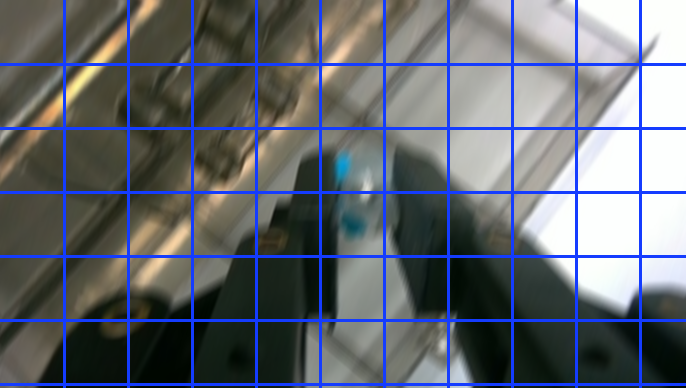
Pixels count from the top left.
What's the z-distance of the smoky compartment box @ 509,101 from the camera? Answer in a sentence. It's roughly 16.4 cm from the lens.
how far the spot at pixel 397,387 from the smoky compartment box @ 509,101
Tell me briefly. Best guess: 12.4 cm.
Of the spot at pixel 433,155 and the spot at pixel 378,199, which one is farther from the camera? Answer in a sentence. The spot at pixel 433,155 is deeper.
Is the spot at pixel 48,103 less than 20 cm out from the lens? yep
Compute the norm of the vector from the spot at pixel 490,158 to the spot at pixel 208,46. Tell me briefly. Somewhere around 12.0 cm.
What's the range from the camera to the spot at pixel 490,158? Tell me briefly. Roughly 15.9 cm from the viewpoint.
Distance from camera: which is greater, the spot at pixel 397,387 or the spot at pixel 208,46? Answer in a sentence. The spot at pixel 397,387 is further away.
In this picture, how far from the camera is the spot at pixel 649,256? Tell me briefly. Around 14.7 cm.
